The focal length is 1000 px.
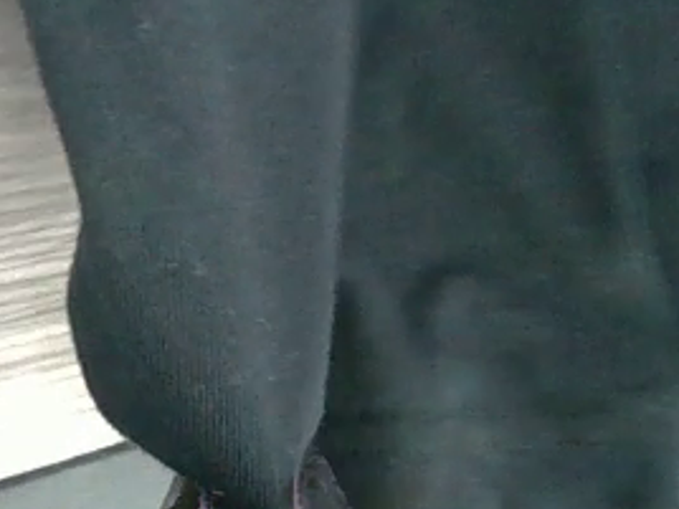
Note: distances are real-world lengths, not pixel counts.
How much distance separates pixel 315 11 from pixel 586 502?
4.02 inches

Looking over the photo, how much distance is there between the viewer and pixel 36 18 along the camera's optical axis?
15.3 centimetres

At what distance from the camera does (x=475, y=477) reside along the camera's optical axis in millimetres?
179

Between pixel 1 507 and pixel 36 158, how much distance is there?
0.240ft

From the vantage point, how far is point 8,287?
19.0cm

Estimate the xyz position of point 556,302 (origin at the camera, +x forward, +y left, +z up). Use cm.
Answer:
(19.2, -4.1, -1.0)

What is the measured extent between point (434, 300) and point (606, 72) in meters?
0.06

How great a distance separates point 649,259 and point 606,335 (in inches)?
0.68

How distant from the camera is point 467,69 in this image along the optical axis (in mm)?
202

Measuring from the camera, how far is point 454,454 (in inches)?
6.98

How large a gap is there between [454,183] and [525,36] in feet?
0.11

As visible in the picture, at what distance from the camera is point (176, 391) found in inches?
4.47

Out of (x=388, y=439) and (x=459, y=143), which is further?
(x=459, y=143)

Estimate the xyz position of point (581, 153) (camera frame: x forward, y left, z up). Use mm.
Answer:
(201, -47, 19)

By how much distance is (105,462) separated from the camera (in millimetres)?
213

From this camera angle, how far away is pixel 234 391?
0.378 feet

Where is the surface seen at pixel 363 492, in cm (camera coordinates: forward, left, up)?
(16.9, -0.4, -4.1)

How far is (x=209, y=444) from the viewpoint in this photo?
11.7cm

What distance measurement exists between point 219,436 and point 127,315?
0.02 m
